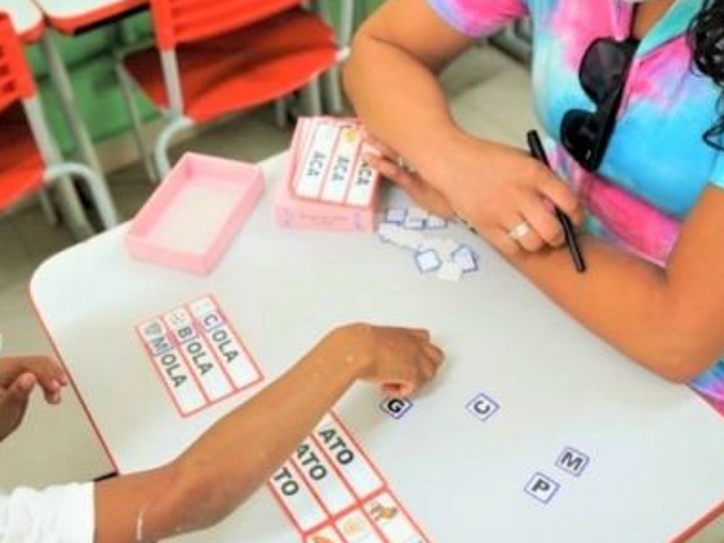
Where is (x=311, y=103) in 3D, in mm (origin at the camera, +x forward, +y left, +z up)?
(2584, 156, 516)

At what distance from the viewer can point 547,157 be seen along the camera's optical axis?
1245 mm

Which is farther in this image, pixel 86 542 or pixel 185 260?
pixel 185 260

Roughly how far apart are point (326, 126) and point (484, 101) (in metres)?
1.74

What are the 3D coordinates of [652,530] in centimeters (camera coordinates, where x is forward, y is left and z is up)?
(86, -29, -26)

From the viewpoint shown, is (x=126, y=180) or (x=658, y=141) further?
(x=126, y=180)

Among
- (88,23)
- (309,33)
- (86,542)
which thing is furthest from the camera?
(309,33)

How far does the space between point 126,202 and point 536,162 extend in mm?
1863

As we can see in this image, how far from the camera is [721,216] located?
883 mm

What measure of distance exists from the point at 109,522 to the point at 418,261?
50 cm

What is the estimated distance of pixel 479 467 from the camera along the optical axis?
911 mm

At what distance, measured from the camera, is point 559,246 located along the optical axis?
1008 millimetres

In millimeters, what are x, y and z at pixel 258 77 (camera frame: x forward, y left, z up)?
(2120, 263, 492)

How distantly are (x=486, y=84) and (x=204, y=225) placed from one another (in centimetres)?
198

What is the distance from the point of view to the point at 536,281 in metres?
1.03

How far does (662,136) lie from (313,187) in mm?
446

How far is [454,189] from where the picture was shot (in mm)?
1063

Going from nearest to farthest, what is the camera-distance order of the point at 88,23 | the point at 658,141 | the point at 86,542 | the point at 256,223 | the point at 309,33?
1. the point at 86,542
2. the point at 658,141
3. the point at 256,223
4. the point at 88,23
5. the point at 309,33

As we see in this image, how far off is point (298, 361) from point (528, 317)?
0.96 ft

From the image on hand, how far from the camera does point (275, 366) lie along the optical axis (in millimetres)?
1009

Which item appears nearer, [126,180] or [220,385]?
[220,385]

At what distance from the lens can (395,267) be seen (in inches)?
43.6

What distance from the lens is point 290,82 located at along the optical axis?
211 cm
